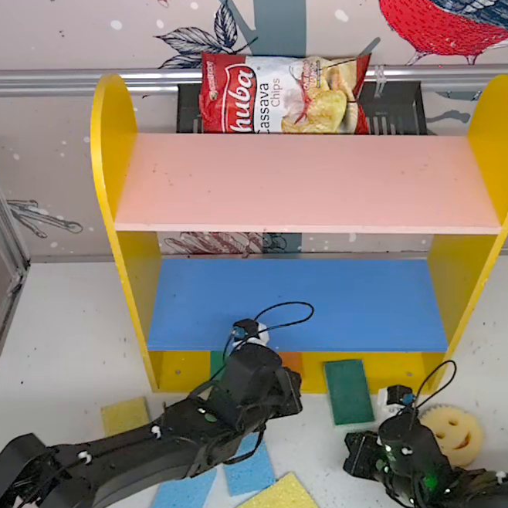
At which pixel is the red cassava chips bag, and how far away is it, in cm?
(240, 95), 88.4 cm
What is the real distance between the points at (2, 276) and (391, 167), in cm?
90.8
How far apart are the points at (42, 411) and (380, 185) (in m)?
0.693
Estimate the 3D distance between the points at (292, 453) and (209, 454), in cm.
32.6
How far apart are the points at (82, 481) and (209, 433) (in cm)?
18.6
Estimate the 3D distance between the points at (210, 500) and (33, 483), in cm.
43.4
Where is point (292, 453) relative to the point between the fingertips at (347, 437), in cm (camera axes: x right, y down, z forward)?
-9.0, 3.0, 1.3
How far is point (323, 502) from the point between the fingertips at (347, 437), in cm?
11.1
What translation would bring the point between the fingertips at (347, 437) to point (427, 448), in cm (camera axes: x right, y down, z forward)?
6.7, -3.7, -21.9
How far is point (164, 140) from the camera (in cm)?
82.9
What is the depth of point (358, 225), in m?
0.706
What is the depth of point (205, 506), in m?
0.885
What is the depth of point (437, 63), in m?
0.956
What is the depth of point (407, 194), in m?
0.760
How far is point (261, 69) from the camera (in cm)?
87.2
